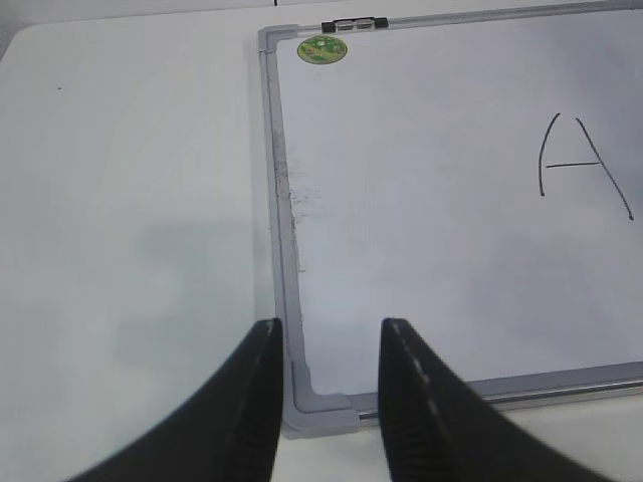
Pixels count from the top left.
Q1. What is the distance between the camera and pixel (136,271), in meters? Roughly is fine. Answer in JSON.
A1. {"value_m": 0.36}

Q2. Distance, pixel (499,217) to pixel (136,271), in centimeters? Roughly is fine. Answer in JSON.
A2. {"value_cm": 27}

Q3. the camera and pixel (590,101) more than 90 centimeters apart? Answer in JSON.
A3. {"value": false}

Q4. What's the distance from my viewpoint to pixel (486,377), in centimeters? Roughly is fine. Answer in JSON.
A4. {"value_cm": 30}

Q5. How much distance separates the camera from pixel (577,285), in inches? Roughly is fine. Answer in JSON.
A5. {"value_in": 13}

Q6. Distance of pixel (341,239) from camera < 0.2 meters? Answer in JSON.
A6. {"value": false}

